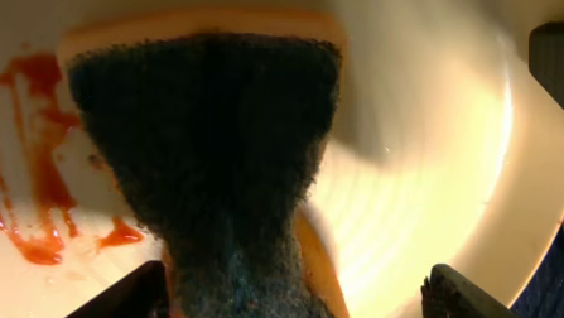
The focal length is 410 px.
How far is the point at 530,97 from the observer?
0.381 ft

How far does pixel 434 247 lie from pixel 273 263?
7.8 cm

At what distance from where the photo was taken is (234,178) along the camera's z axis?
7.4 cm

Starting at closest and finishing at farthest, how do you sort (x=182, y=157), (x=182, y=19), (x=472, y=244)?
(x=182, y=157) → (x=182, y=19) → (x=472, y=244)

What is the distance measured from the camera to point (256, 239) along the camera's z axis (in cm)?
7.9

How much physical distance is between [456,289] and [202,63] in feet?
0.209

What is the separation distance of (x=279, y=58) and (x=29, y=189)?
7.1 cm

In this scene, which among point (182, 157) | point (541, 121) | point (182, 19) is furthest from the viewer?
point (541, 121)

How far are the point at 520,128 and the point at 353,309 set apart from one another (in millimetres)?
80

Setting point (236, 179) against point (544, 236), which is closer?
point (236, 179)

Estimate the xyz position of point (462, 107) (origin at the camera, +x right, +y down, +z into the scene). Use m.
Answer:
(0.053, -0.015, 0.117)

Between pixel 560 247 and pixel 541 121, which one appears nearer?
pixel 541 121

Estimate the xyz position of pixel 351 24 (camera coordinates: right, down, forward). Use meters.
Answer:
(0.018, -0.034, 0.102)

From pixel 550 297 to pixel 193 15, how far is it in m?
0.171

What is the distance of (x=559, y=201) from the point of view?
12.2 centimetres

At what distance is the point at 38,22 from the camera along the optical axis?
0.087 meters

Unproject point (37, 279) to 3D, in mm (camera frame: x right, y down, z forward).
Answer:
(-63, 31, 108)

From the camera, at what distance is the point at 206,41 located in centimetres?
6.7

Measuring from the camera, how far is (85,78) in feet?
0.222

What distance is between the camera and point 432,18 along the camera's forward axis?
0.104m

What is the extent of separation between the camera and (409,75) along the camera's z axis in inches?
4.32

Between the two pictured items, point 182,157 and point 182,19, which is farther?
point 182,19

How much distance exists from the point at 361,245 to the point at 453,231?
0.107 feet
